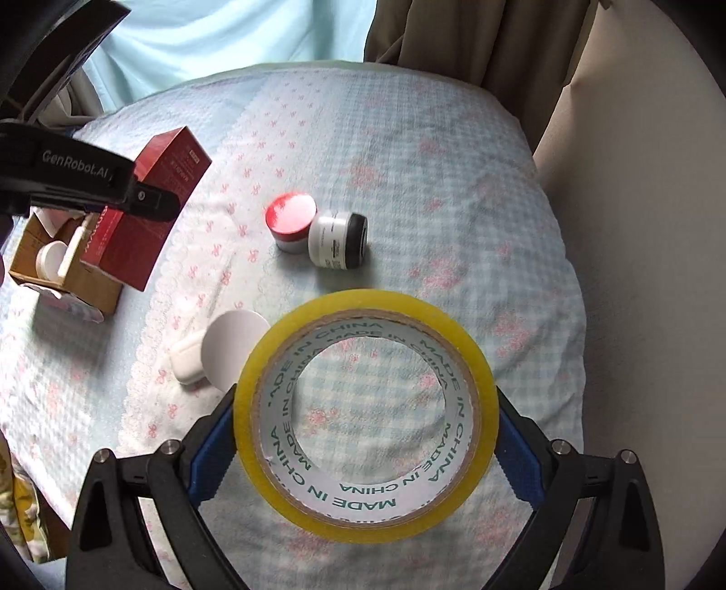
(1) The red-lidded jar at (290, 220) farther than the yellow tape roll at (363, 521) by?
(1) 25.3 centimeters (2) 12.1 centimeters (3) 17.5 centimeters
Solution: 3
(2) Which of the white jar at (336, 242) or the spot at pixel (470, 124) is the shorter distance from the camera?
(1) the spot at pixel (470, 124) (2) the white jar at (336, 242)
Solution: 2
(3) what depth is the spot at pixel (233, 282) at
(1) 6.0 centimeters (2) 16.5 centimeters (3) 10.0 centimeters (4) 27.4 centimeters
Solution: 4
